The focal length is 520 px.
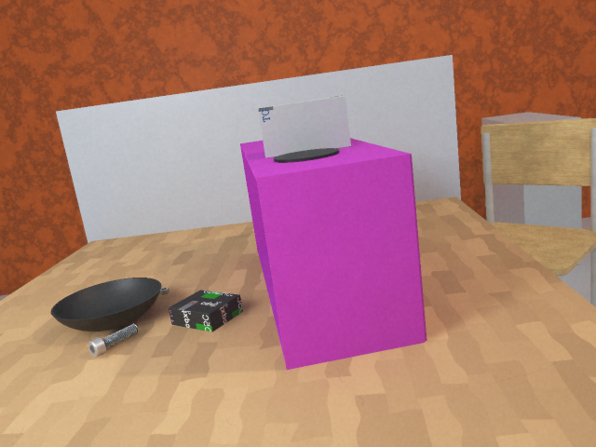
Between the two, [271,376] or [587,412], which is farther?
[271,376]

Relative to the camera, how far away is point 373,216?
23.66 inches

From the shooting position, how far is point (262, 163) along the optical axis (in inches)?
27.49

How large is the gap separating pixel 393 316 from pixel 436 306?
5.40 inches

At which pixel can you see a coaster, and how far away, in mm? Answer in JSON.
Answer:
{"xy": [306, 155], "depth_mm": 677}

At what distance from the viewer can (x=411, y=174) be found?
1.955 feet

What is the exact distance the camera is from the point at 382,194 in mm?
596

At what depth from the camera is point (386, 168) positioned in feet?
1.94

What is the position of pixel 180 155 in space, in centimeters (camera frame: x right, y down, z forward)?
(-31.7, -18.2, 138.7)

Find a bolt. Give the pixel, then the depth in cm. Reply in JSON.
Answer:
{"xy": [104, 344], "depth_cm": 73.9}

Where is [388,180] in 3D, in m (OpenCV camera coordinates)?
(0.105, -0.050, 0.594)

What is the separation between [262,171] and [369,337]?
0.24 metres

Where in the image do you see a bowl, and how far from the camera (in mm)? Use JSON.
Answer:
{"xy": [107, 304], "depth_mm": 909}

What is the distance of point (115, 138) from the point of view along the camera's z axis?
138.3 centimetres

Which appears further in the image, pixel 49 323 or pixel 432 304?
pixel 49 323

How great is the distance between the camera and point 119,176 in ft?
4.62

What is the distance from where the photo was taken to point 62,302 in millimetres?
866

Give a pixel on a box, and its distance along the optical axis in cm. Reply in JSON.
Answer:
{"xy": [304, 126], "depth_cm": 73.9}

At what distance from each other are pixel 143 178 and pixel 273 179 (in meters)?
0.92

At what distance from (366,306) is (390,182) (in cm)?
15.4

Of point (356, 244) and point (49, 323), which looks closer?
point (356, 244)
